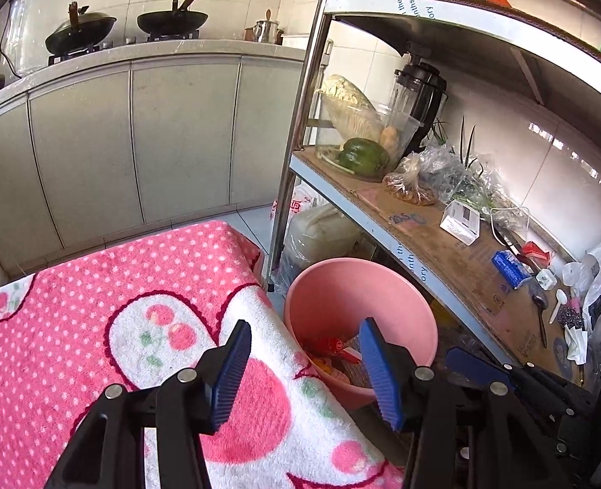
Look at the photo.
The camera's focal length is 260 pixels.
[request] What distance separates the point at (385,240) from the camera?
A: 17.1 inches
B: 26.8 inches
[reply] A
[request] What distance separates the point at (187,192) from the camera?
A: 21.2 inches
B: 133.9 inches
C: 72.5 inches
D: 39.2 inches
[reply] D
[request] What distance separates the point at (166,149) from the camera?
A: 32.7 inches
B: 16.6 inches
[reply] A
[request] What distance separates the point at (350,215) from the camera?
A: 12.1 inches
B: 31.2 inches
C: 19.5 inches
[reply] C
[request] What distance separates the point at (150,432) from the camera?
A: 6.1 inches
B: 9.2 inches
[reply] A
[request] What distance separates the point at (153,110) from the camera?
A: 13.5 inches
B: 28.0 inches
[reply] B
